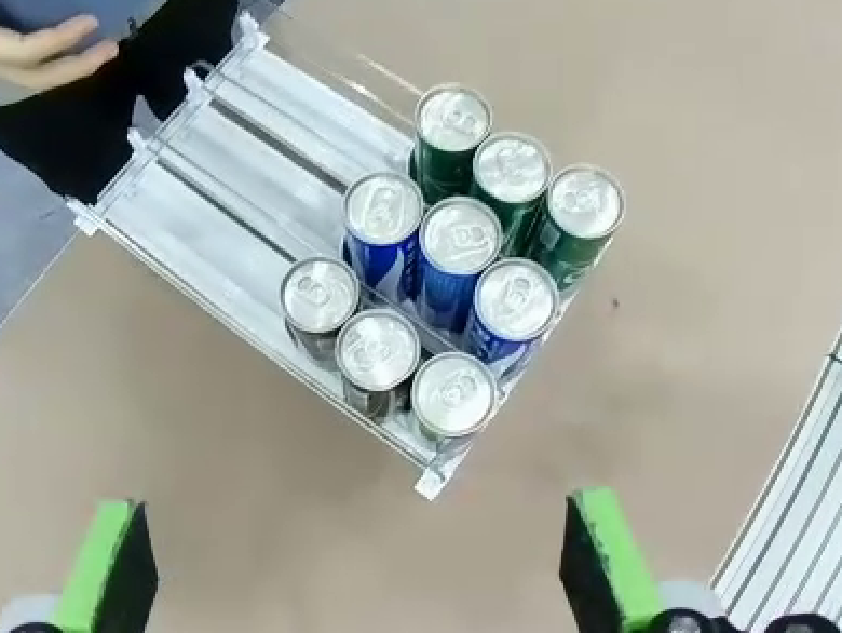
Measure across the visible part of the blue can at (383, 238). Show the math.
Physical size ~ 4.5 cm
Edges: (346, 238), (417, 238)
Size in the image = 417 - 346 = 71 px
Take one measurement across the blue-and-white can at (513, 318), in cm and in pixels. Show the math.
Physical size ~ 4.9 cm
Edges: (475, 294), (543, 337)
Size in the image = sqrt((543 - 475)**2 + (337 - 294)**2) = 80 px
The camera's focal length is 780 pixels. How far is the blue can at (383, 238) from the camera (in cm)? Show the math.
Depth = focal length * physical size / size in the image = 780 * 4.5 / 71 = 49.4 cm
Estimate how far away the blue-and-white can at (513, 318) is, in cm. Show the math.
Depth = focal length * physical size / size in the image = 780 * 4.9 / 80 = 47.8 cm
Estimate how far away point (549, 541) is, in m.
0.552
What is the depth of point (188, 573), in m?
0.555
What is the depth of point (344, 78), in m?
0.687
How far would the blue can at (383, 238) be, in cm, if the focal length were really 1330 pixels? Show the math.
Depth = focal length * physical size / size in the image = 1330 * 4.5 / 71 = 84.3 cm
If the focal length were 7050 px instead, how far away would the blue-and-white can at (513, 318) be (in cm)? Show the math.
Depth = focal length * physical size / size in the image = 7050 * 4.9 / 80 = 431.8 cm
